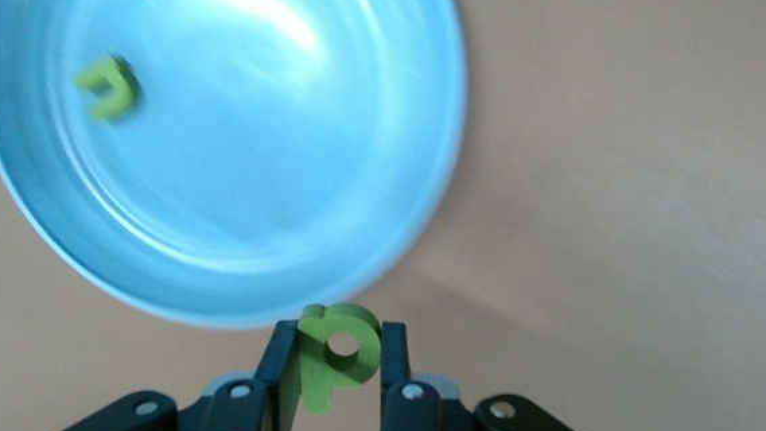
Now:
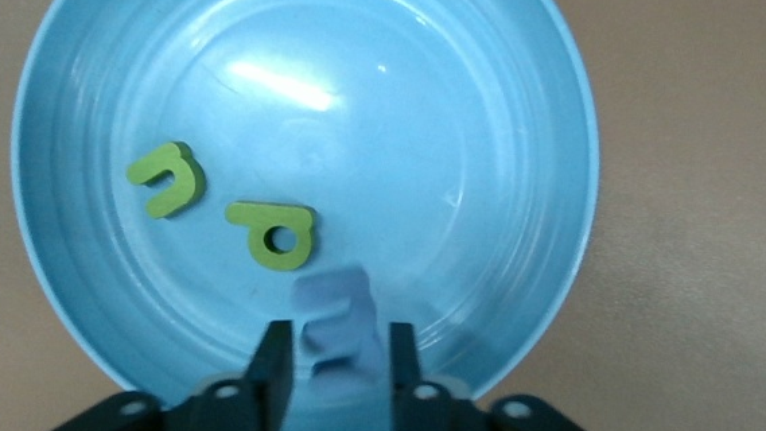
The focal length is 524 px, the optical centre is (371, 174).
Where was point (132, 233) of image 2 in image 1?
[76, 131]
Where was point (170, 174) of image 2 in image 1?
[110, 86]
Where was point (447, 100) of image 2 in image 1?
[349, 38]
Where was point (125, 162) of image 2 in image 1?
[72, 69]
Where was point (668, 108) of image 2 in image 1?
[552, 64]
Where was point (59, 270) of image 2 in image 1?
[12, 155]
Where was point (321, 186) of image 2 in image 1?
[236, 106]
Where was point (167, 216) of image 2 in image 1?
[105, 119]
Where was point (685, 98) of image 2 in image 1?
[569, 57]
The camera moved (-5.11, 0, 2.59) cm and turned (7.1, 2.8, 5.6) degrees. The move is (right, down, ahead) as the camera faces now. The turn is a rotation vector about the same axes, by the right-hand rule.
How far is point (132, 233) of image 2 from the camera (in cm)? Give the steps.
Match in image 1: (76, 131)
Lens distortion: small
With the camera's turn undone = (76, 131) rotated by (-7.1, -2.8, -5.6) degrees = (41, 227)
Parallax in x = 41 - 132 = -91 px
Pixels from centre = 41 - 371 = -330 px
Depth = (focal length * move right - pixels from centre * move ahead) / parallax = (524 * (-5.11) - (-330) * 2.59) / (-91) = (-2677.64 - (-854.7)) / (-91) = -1822.94 / (-91) = 20.0 cm
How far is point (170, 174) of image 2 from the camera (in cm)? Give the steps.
Match in image 1: (110, 86)
Lens distortion: small
With the camera's turn undone = (110, 86) rotated by (-7.1, -2.8, -5.6) degrees = (76, 178)
Parallax in x = 76 - 170 = -94 px
Pixels from centre = 76 - 371 = -295 px
Depth = (focal length * move right - pixels from centre * move ahead) / parallax = (524 * (-5.11) - (-295) * 2.59) / (-94) = (-2677.64 - (-764.05)) / (-94) = -1913.59 / (-94) = 20.4 cm
